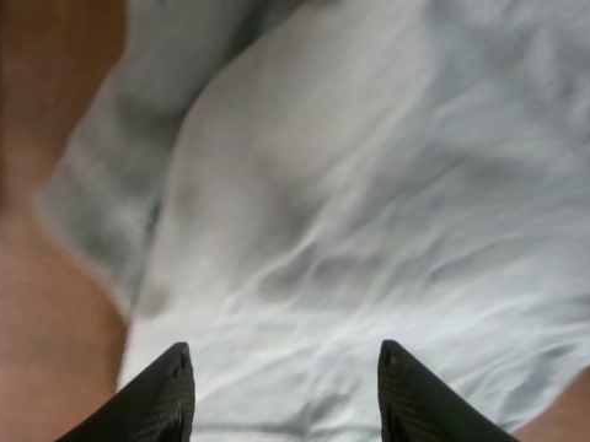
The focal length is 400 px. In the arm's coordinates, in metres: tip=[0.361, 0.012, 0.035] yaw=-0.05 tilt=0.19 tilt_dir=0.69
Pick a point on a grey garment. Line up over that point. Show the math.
Grey garment: at (419, 189)
Where the gripper would land: (267, 275)
Offset right in the picture: about 0.052 m
Offset up in the picture: about 0.030 m
Picture right, in the arm's axes = (cos(yaw), sin(yaw)) = (cos(-0.05), sin(-0.05)) = (0.999, -0.050)
Picture up, in the arm's axes = (-sin(yaw), cos(yaw)) = (0.050, 0.999)
Move = offset right * picture right + offset up * picture up = 0.052 * (0.999, -0.050) + 0.030 * (0.050, 0.999) = (0.053, 0.027) m
New position = tip + move = (0.361, 0.012) + (0.053, 0.027) = (0.414, 0.039) m
Length of the move = sqrt(0.053^2 + 0.027^2) = 0.059 m
Lined up to begin with (within 0.02 m)? 0.059 >= 0.02, so no
